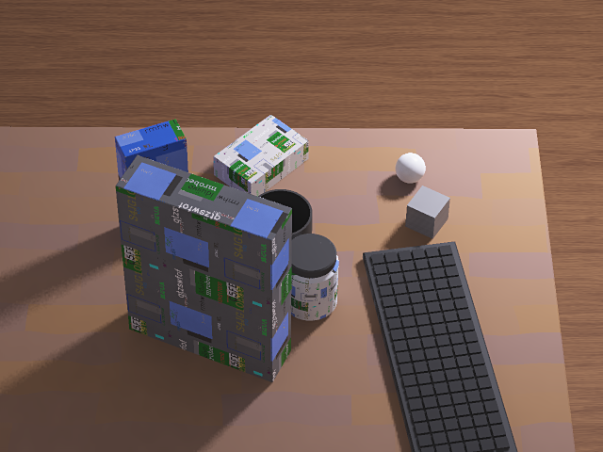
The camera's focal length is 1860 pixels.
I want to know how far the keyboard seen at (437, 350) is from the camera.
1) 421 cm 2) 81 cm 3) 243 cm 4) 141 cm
3
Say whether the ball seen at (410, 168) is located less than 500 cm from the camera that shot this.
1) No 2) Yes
2
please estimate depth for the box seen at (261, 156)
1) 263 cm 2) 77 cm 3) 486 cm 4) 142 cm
1
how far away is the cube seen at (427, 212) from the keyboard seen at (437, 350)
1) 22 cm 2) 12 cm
1
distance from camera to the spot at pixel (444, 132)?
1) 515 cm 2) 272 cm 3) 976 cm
2
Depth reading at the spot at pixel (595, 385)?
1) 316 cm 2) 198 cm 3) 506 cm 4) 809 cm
1
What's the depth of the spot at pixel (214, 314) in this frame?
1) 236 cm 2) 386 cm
1
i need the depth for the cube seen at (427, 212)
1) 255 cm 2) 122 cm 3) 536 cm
1
